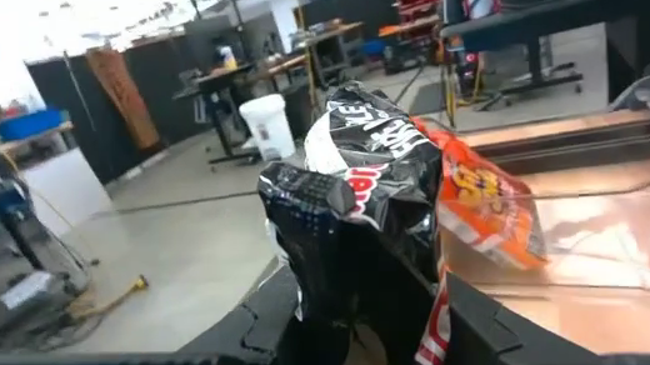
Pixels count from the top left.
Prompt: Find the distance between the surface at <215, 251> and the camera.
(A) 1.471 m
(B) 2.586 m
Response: (B)

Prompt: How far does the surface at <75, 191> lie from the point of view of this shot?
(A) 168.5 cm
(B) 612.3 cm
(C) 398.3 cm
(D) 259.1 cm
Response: (C)

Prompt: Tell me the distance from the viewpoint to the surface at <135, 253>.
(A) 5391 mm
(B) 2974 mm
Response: (B)

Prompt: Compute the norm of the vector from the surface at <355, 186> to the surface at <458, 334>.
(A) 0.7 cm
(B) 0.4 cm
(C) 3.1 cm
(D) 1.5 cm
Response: (C)

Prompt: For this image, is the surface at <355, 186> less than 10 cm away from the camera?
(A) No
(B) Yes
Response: (B)

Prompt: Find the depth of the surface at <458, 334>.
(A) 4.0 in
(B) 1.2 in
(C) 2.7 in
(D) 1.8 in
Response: (C)

